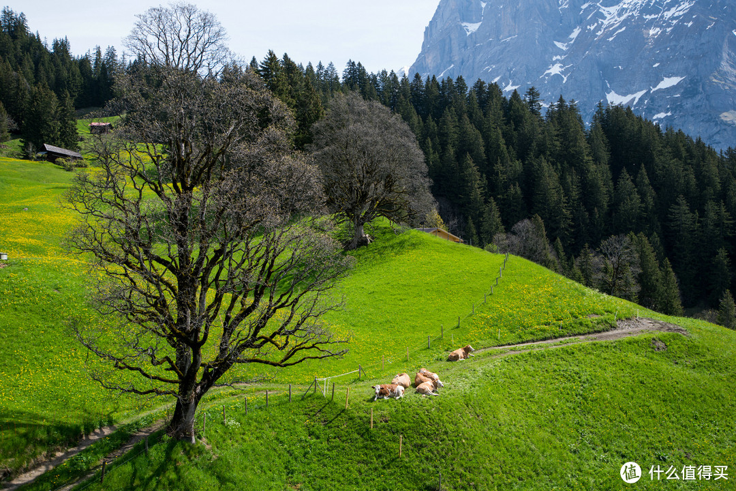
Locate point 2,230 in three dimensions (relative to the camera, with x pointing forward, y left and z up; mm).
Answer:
(46906, 39354, 1650)

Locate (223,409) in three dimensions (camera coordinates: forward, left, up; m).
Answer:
(21.89, 7.27, -8.23)

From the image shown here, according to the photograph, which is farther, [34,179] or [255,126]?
[34,179]

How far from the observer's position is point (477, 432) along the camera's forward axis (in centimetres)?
2264

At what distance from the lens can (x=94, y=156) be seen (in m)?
16.3

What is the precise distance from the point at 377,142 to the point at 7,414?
4228cm

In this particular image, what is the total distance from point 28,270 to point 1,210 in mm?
33319

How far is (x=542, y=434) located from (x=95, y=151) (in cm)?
2530

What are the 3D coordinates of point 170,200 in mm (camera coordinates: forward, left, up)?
(16875, 7666, 1729)

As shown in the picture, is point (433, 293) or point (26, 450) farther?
point (433, 293)

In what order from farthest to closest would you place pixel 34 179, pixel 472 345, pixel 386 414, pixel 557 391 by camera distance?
1. pixel 34 179
2. pixel 472 345
3. pixel 557 391
4. pixel 386 414

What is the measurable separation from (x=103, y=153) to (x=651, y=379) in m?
34.3

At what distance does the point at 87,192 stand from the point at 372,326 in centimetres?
2446

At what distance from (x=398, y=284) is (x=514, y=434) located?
22.7m

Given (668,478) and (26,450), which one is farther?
(668,478)

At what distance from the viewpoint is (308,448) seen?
68.0 ft

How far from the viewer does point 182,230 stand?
17.9m

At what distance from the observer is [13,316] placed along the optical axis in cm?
2578

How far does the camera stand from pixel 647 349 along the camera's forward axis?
32.6 meters

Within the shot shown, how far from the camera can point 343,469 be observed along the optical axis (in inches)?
790

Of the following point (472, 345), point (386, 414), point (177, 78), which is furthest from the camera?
point (472, 345)

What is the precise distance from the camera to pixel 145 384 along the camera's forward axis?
2494cm

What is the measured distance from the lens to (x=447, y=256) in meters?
51.7
